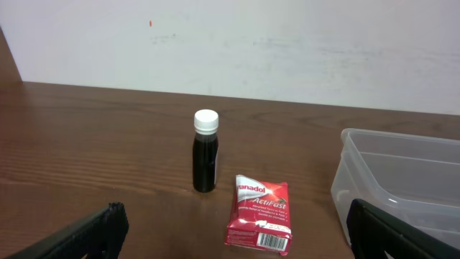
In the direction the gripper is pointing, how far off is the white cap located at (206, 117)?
roughly 7.4 inches
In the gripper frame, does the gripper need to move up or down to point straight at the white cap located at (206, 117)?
down
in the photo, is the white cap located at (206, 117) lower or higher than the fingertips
higher
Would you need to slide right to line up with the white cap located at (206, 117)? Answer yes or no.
no
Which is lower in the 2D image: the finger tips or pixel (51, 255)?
pixel (51, 255)
